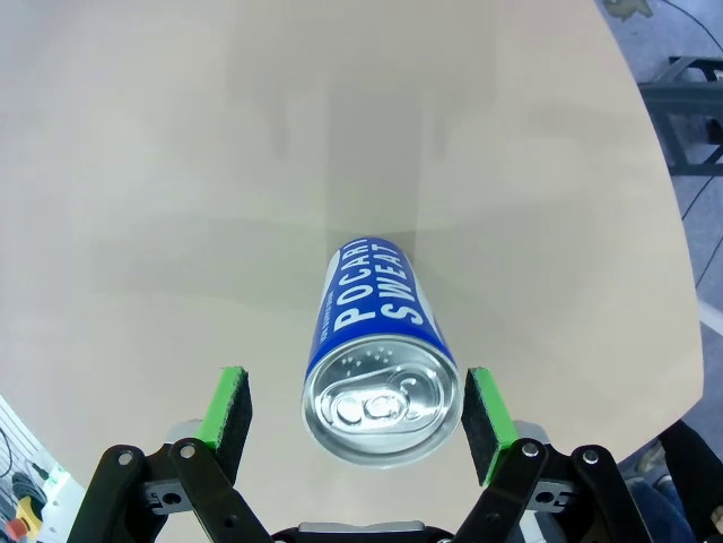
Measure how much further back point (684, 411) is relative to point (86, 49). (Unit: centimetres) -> 10.5 cm
